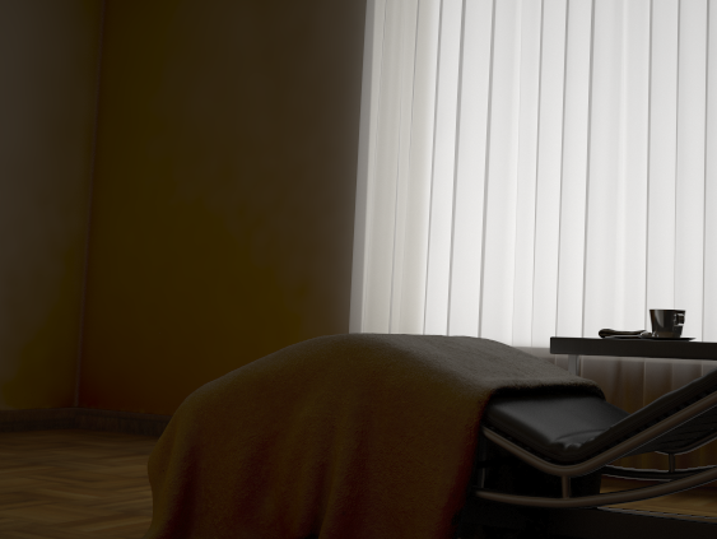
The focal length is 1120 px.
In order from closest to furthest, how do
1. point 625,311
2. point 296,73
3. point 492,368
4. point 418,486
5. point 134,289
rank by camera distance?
point 418,486 → point 492,368 → point 625,311 → point 296,73 → point 134,289

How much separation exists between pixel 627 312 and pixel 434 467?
1.94 m

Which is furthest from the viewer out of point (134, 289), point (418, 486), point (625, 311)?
point (134, 289)

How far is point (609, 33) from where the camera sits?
4045mm

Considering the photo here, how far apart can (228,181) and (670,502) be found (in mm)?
2543

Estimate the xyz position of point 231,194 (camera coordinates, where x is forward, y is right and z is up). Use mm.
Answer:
(5184, -577, 345)

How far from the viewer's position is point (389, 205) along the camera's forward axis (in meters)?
4.58

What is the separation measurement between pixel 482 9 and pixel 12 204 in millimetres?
2413

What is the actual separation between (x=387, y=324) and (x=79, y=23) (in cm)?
235

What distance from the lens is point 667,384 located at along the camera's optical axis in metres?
3.85

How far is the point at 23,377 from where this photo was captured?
5424 millimetres

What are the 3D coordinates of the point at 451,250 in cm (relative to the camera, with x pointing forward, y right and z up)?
(434, 36, 7)

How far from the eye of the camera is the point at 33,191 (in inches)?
215

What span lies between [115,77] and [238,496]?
12.0ft

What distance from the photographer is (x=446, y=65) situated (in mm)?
4451

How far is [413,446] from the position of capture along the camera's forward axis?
7.33 ft

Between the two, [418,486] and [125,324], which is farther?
[125,324]

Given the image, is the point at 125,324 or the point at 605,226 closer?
the point at 605,226

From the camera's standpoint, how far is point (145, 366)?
17.8ft

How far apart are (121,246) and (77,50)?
1004mm

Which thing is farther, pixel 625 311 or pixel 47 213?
pixel 47 213

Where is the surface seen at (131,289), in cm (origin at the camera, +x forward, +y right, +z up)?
(551, -108, -9)

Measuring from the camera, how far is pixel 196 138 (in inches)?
210
